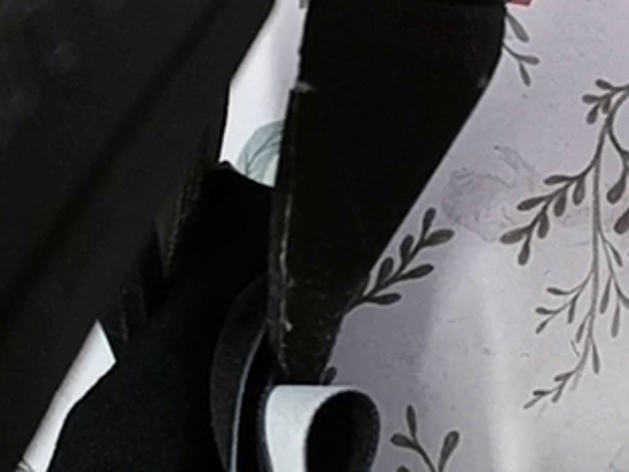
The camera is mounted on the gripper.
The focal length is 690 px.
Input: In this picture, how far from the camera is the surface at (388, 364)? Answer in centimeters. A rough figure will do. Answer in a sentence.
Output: The surface at (388, 364) has a depth from the camera of 14 centimeters.
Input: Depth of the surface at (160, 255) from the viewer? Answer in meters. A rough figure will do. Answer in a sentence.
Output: The distance between the lens and the surface at (160, 255) is 0.11 meters.
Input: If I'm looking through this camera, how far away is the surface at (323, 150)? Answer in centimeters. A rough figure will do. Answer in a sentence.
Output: The camera sees the surface at (323, 150) at a depth of 7 centimeters.
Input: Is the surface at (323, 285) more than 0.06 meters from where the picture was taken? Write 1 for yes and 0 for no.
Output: 1
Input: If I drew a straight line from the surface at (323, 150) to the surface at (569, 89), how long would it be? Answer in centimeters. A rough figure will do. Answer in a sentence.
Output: Measured in 3D, the distance from the surface at (323, 150) to the surface at (569, 89) is 11 centimeters.
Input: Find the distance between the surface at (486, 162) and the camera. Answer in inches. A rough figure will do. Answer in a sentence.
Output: Looking through the camera, the surface at (486, 162) is about 6 inches away.
